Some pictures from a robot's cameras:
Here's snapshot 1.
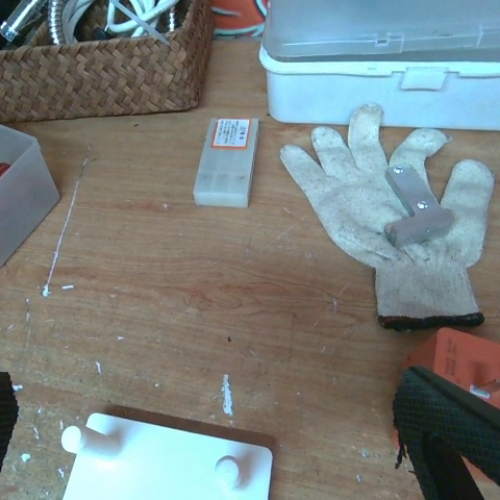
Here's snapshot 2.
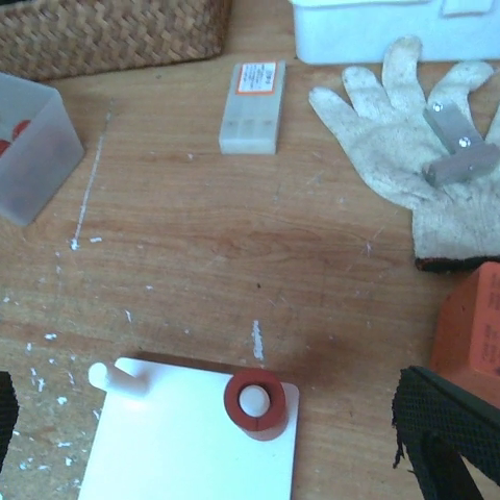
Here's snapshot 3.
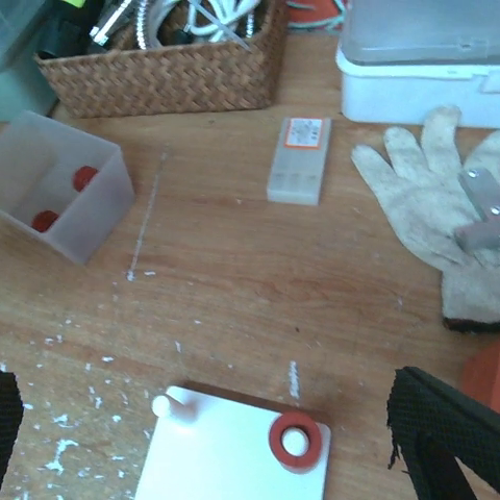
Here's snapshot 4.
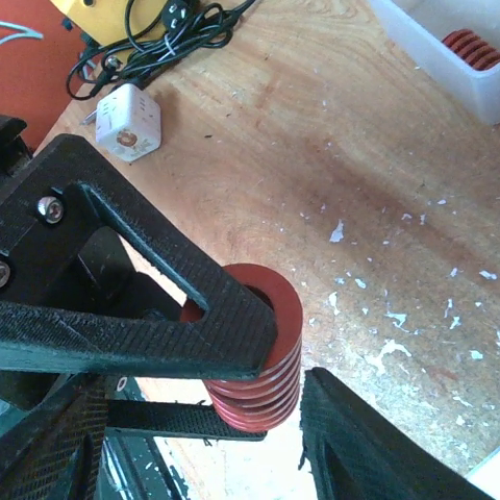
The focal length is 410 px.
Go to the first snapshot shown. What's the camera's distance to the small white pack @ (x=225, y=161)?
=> 36.6 cm
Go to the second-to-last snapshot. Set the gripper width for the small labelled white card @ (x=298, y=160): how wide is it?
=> 4.9 cm
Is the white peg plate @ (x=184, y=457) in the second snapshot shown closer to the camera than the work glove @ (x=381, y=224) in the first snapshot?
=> yes
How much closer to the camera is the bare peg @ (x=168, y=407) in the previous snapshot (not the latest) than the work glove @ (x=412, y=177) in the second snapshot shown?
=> 5.4 cm
